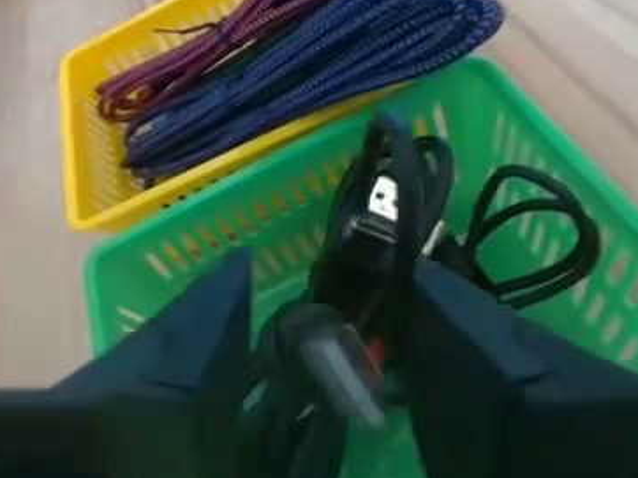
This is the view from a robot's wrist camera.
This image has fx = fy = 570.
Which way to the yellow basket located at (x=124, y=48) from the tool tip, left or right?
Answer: left
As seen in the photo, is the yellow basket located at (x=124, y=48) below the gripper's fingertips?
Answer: no
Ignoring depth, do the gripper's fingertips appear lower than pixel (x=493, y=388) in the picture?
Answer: no
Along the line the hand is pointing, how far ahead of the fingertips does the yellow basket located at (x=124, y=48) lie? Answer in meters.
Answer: about 0.185 m
